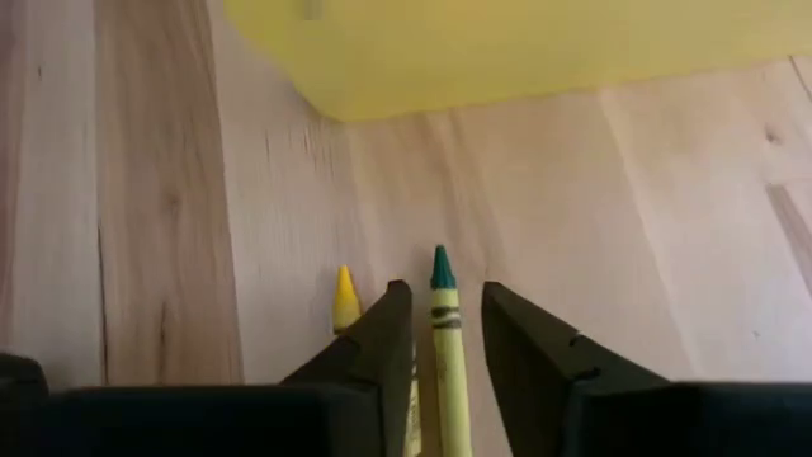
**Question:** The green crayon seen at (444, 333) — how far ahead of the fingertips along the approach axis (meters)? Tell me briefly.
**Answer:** About 0.007m along the axis.

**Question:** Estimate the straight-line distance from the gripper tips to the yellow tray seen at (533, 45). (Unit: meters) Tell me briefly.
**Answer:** Approximately 0.073m.

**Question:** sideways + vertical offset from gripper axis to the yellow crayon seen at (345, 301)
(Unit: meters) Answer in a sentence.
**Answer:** Correction is 0.032m to the left and 0.010m down.

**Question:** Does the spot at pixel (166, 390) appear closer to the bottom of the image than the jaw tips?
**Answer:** Yes.

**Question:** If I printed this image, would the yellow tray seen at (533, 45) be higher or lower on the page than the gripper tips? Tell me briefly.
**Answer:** The yellow tray seen at (533, 45) is higher in the image.

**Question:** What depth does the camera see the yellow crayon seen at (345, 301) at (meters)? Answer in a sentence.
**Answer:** It's roughly 0.126m from the lens.

